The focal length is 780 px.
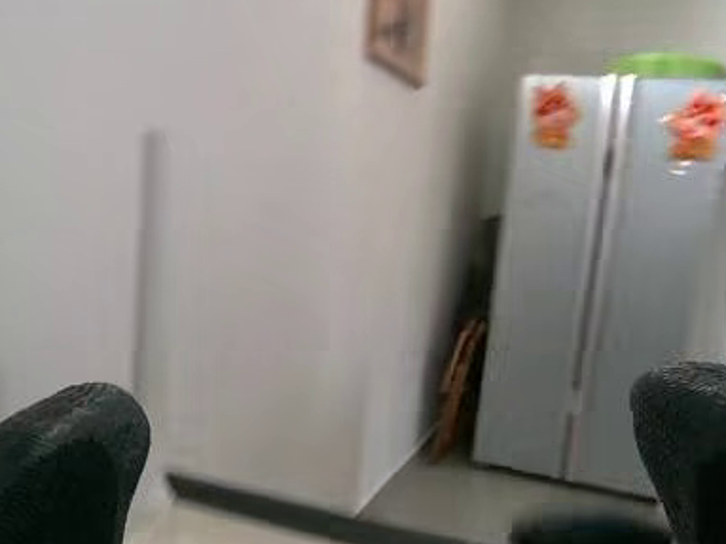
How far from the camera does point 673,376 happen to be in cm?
9.3

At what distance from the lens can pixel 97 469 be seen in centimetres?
8.1

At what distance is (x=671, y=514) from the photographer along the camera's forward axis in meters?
0.090

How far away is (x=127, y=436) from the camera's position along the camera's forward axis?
9.0 centimetres

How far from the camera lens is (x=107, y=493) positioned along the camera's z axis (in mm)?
83
